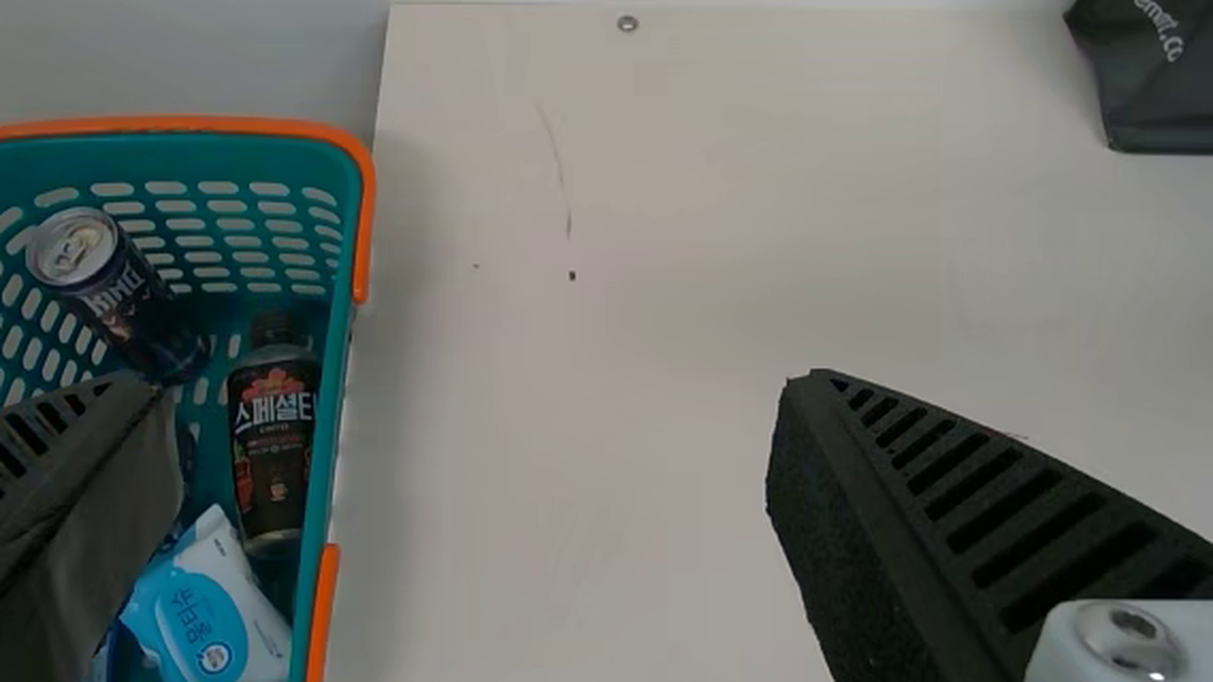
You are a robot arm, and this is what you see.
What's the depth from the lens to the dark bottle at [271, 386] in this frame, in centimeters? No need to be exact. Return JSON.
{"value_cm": 54}
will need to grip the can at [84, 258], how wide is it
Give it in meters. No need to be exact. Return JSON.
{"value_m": 0.05}
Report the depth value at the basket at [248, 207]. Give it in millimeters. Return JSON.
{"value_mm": 544}
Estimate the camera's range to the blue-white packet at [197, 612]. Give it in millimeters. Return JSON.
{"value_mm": 490}
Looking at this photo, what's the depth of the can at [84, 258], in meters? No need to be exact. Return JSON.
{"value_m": 0.49}
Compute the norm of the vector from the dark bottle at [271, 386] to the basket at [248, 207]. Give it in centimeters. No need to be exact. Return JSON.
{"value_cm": 12}
